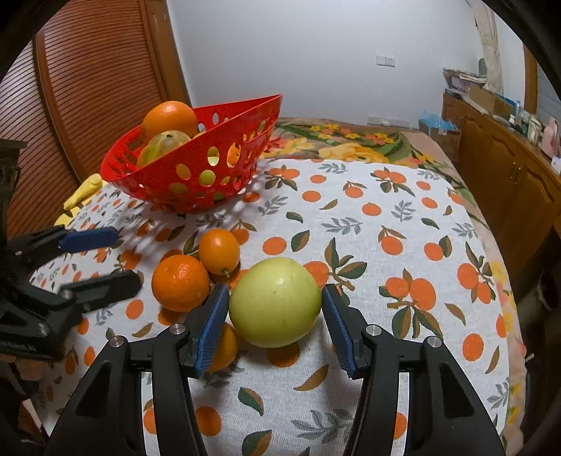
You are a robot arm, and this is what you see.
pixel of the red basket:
(x=196, y=168)
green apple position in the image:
(x=275, y=301)
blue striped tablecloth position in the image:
not visible
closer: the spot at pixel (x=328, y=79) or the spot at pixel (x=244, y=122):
the spot at pixel (x=244, y=122)
